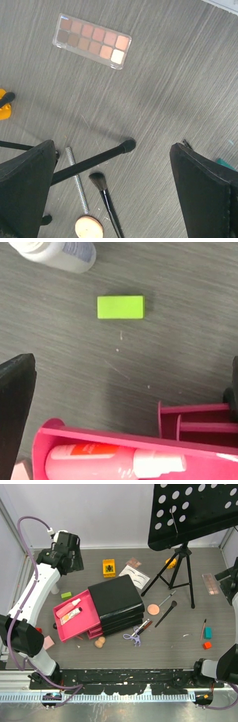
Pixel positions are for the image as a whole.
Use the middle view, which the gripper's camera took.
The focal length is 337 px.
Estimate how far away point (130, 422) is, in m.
0.396
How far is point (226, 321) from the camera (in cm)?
37.7
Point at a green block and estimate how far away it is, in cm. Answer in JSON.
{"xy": [120, 306], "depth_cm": 36.5}
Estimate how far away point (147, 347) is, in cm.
38.9
